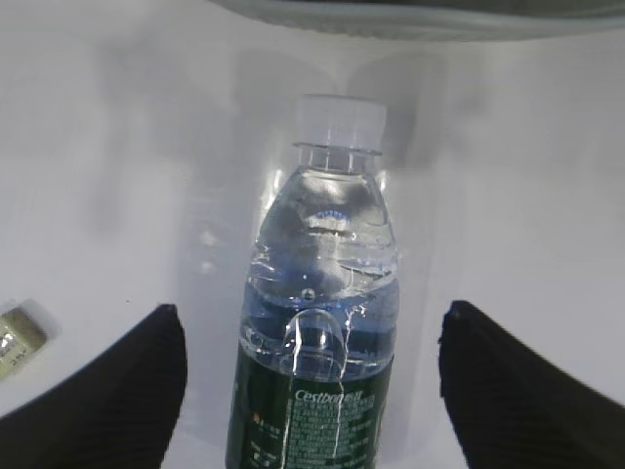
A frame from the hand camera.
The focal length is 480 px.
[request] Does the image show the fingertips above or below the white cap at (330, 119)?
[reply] Below
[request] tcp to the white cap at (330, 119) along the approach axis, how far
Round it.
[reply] Approximately 2 in
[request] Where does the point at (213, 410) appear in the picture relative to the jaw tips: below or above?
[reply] Below
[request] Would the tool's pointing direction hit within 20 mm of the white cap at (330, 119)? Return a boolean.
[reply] False
